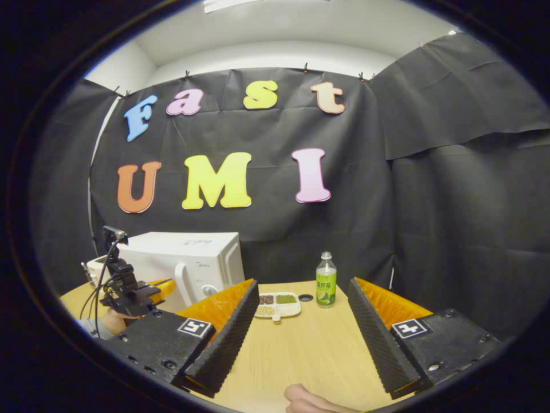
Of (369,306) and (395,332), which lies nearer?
(395,332)

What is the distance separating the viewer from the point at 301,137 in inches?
34.25

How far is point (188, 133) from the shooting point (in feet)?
2.81

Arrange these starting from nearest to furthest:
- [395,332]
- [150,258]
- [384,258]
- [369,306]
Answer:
1. [395,332]
2. [369,306]
3. [150,258]
4. [384,258]

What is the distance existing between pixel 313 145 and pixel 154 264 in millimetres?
869

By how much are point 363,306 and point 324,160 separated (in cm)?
84.1

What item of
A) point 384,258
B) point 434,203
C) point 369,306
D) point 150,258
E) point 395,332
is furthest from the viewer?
point 384,258

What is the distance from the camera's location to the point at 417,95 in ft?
1.65

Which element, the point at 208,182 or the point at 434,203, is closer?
the point at 434,203

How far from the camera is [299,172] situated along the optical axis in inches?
33.31

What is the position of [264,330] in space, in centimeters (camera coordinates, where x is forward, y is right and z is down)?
(36.4, -4.1, 35.5)

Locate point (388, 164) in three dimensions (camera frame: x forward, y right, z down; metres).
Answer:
(0.808, 0.593, -0.261)

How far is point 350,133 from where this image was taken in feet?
2.75

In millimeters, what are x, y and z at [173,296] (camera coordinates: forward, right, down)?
(391, -294, 274)

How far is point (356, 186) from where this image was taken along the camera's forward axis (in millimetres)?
826

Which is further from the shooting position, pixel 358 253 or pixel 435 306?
pixel 358 253

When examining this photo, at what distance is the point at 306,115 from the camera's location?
86.8cm

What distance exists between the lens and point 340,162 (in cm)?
83.4

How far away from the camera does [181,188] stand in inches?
33.01

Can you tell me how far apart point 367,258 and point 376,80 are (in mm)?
1271

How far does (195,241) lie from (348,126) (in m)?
0.93

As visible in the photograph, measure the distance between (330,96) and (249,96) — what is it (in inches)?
18.82

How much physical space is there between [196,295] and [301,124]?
942 millimetres
